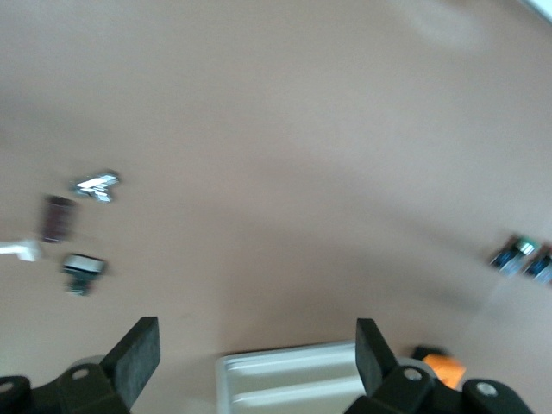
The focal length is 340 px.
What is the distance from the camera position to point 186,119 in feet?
1.538

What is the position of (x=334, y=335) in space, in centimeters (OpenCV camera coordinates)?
(11.0, 24.6, 65.8)

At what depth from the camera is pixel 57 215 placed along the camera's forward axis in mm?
457

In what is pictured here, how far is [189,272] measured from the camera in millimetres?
550

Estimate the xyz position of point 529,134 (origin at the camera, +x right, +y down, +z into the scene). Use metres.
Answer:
(0.443, -0.134, 0.586)

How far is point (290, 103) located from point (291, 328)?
1.332 ft

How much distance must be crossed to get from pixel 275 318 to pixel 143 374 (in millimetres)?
501

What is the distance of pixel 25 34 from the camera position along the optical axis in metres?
0.401

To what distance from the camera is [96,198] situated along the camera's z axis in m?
0.479

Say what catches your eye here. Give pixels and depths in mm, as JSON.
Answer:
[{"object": "cabinet", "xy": [293, 376], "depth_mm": 633}, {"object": "black switch", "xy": [84, 268], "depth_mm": 484}]

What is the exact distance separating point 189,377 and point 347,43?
2.067 ft

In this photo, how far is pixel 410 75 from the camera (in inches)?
20.02

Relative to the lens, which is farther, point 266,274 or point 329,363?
point 329,363

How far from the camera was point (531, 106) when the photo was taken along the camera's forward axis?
1.862 feet

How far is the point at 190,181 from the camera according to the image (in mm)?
499

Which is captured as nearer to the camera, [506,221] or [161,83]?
[161,83]

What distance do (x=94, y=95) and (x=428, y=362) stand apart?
77.0 centimetres

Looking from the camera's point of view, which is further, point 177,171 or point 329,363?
point 329,363
